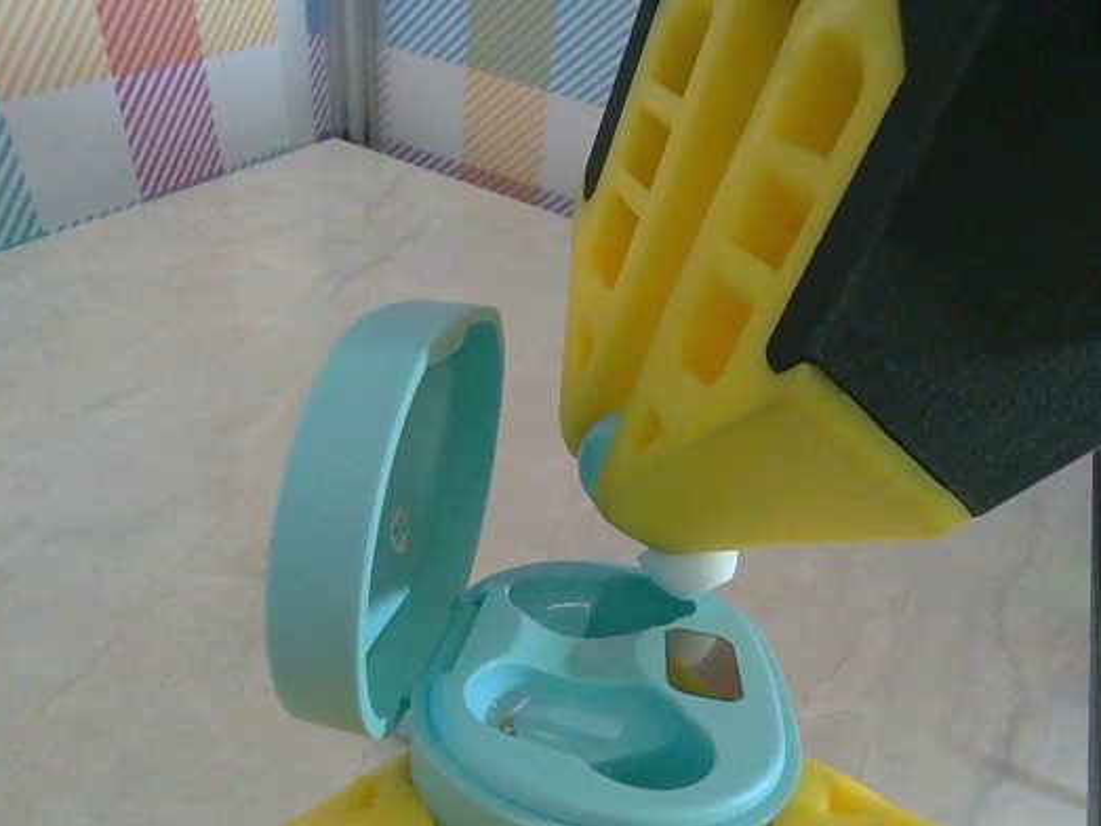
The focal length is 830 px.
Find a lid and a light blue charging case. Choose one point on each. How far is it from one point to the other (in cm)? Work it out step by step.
Lid: pixel (384, 390), depth ≈ 6.8 cm
Light blue charging case: pixel (603, 795), depth ≈ 6.8 cm
Difference in the image plane ≈ 3.8 cm
Depth difference = 6.8 − 6.8 = 0.0 cm
Total distance = √(difference in the image plane² + depth difference²) = √(3.8² + 0.0²) = 3.8 cm
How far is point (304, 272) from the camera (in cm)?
58.4
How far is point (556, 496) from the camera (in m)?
0.445
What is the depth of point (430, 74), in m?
0.791
